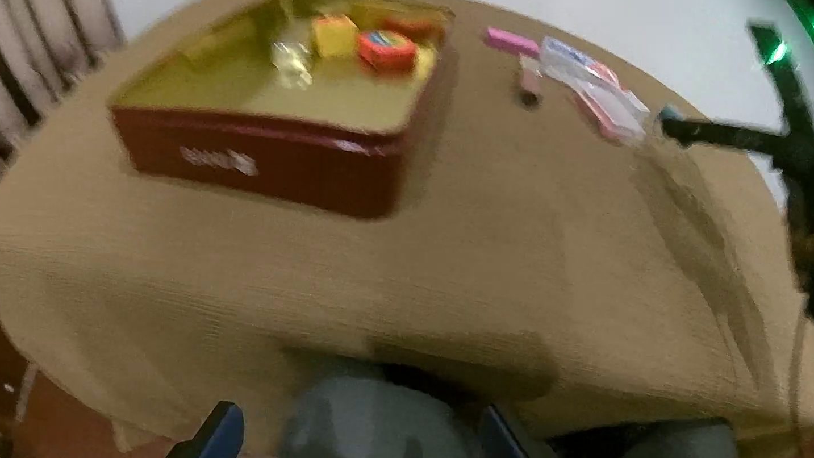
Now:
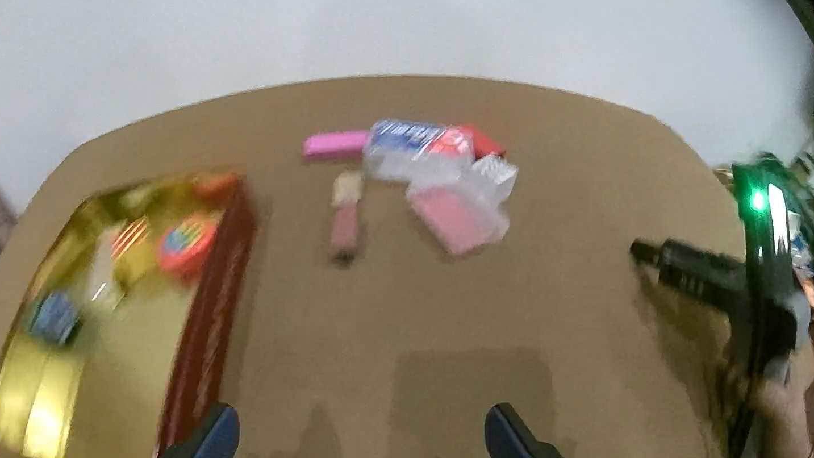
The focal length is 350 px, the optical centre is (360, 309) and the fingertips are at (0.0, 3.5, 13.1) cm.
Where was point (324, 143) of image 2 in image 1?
[503, 35]
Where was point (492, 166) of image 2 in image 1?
[632, 98]
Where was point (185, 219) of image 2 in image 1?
[383, 32]
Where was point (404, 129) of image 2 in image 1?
[571, 49]
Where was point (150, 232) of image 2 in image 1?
[349, 28]
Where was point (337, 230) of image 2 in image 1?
[526, 80]
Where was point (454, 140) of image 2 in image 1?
[607, 71]
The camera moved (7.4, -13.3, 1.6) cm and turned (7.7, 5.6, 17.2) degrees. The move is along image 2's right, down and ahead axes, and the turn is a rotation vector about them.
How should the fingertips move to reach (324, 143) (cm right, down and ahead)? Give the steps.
Same point in image 1: (503, 35)
Lens distortion: too large to triangulate
Depth ≈ 31.0 cm
Right of the camera ≈ -3.6 cm
Down from the camera ≈ -16.1 cm
Offset = (right, down, depth) − fingertips = (-3.6, -16.1, 31.0) − (0.0, 3.5, 13.1) = (-3.6, -19.6, 17.9) cm
Between the fingers? no
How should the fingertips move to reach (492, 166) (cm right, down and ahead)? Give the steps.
Same point in image 1: (632, 98)
Lens distortion: too large to triangulate
Depth ≈ 26.3 cm
Right of the camera ≈ 11.2 cm
Down from the camera ≈ -12.1 cm
Offset = (right, down, depth) − fingertips = (11.2, -12.1, 26.3) − (0.0, 3.5, 13.1) = (11.2, -15.6, 13.2) cm
Between the fingers? no
